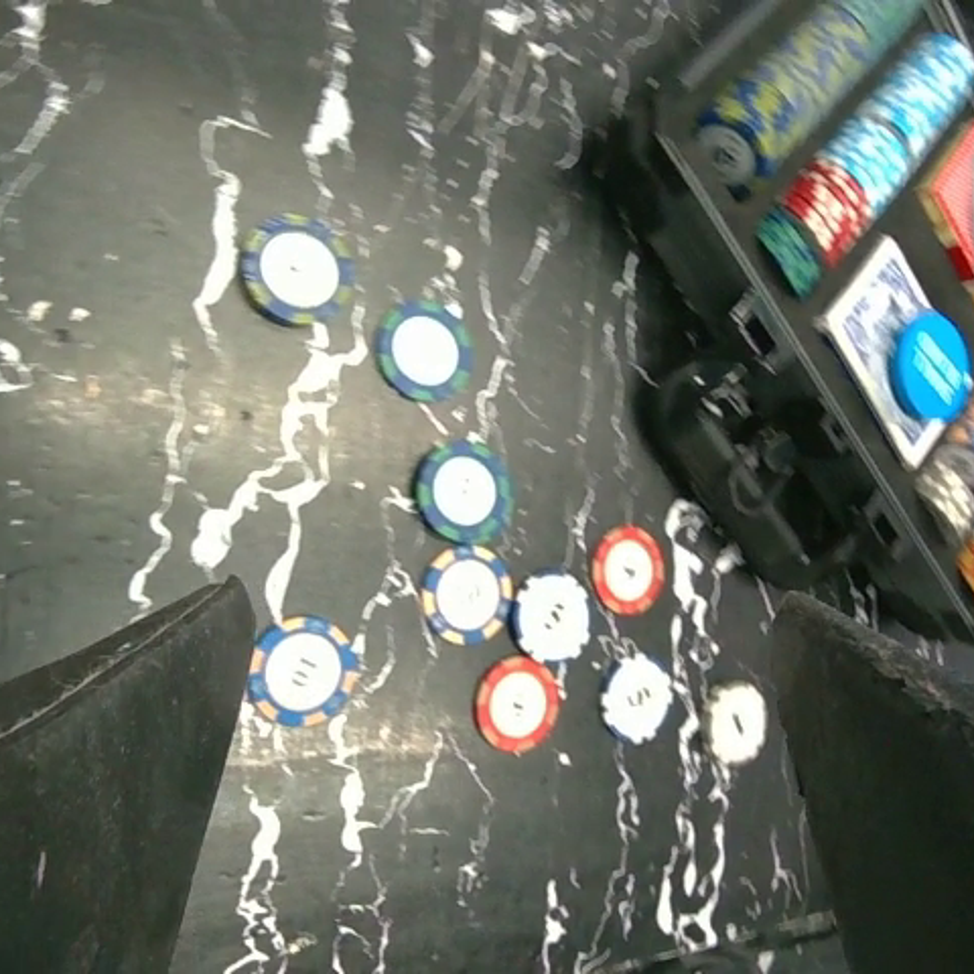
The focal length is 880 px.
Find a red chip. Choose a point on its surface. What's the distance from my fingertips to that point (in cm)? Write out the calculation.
Where the fingertips would meet: at (503, 600), depth ≈ 14.9 cm
Red chip: at (625, 557), depth ≈ 40.0 cm
Ahead = object depth - fingertip depth = 40.0 - 14.9 = 25.1 cm
Right of the fingertips ≈ 5.2 cm
Down from the fingertips ≈ 1.0 cm
Distance = sqrt(ahead^2 + right^2 + down^2) = sqrt(25.1^2 + 5.2^2 + 1.0^2) = 25.7 cm
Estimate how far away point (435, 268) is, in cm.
35.3
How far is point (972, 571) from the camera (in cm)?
45.0
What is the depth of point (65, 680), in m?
0.098
